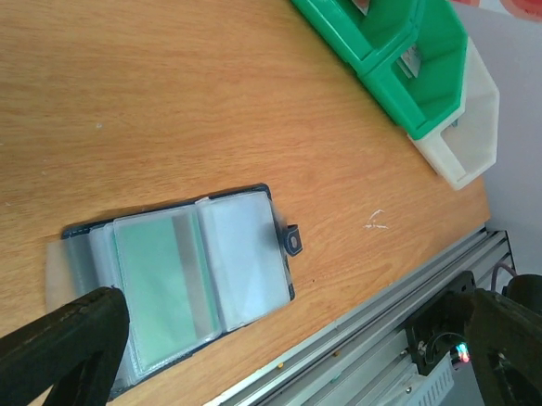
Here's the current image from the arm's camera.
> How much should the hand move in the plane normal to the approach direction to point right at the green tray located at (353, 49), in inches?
2.2 right; 1.2 up
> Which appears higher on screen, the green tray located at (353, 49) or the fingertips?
the green tray located at (353, 49)
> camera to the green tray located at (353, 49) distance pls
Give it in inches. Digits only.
15.1
